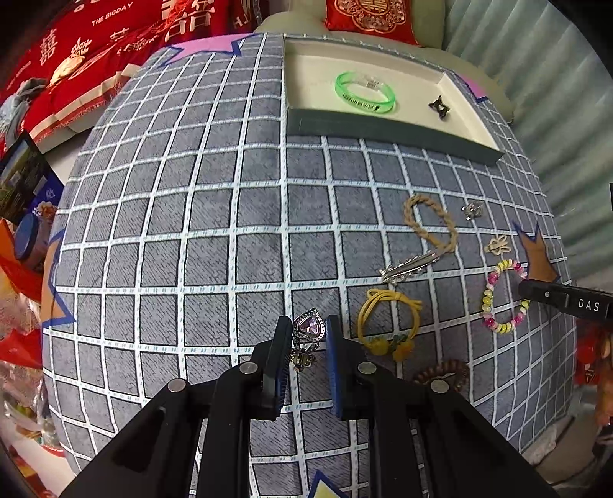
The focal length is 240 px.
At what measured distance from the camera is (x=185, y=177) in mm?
174

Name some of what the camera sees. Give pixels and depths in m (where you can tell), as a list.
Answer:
- green bangle (364, 93)
- silver heart pendant (308, 331): 0.124 m
- grey tray (383, 132): 0.201 m
- brown spiral tie (441, 374)

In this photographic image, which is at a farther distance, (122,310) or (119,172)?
(119,172)

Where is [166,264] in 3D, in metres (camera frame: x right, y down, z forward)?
(-0.105, 0.001, 0.152)

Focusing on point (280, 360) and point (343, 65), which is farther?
point (343, 65)

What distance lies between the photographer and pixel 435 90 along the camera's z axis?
11.04 inches

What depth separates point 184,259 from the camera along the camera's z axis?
0.156m

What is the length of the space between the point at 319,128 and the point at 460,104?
280mm

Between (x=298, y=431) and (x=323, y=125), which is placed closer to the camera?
(x=298, y=431)

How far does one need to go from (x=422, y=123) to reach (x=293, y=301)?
265mm

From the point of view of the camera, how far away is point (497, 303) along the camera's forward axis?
0.591 feet

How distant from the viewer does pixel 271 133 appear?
198 mm

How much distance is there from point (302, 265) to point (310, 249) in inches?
0.52

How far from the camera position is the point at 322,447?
13.0 centimetres

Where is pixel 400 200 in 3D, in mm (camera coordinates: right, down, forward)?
(82, -55, 195)

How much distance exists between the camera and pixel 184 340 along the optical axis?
0.141 meters

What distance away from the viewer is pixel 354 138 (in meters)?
0.210

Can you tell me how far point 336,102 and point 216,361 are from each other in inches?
10.82
